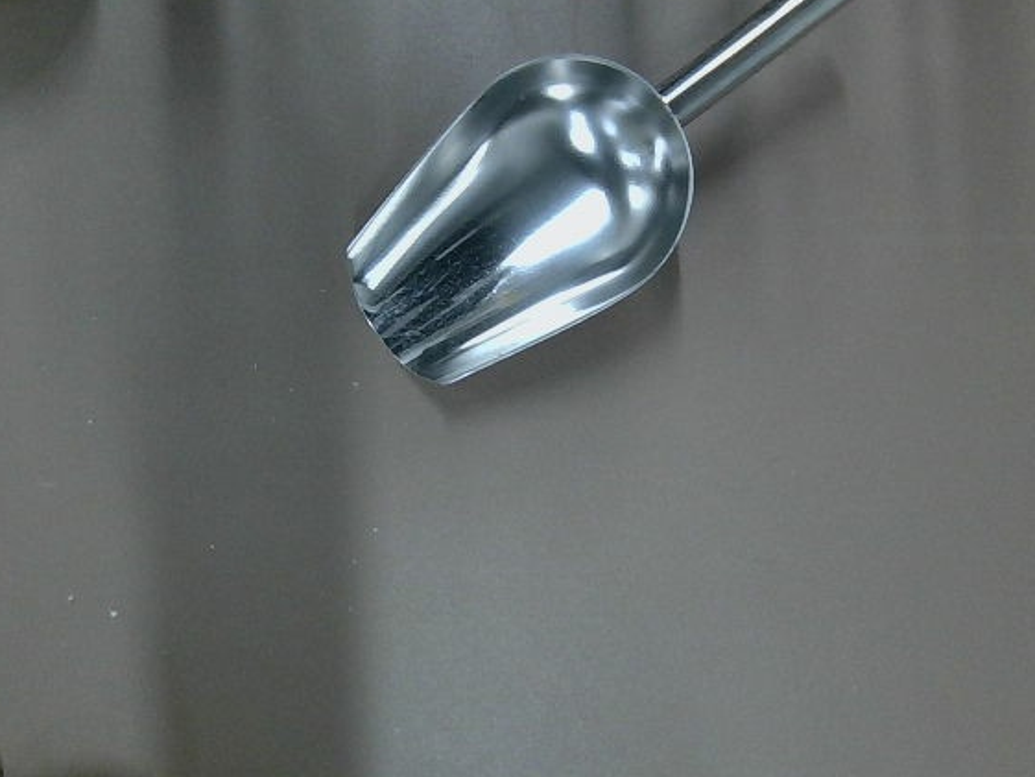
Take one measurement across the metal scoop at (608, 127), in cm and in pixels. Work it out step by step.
True size ≈ 8.2 cm
Edge pixels: (541, 60), (691, 210)
Apparent size = √((691 − 541)² + (210 − 60)²) = 212 px
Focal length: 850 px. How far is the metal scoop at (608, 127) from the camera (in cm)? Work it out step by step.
Distance = focal length × true size / apparent size = 850 × 8.2 / 212 = 32.9 cm
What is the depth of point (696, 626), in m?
0.370
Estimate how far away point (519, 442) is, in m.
0.369
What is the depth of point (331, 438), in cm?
36.9
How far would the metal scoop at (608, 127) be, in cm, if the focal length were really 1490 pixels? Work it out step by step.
Distance = focal length × true size / apparent size = 1490 × 8.2 / 212 = 57.6 cm
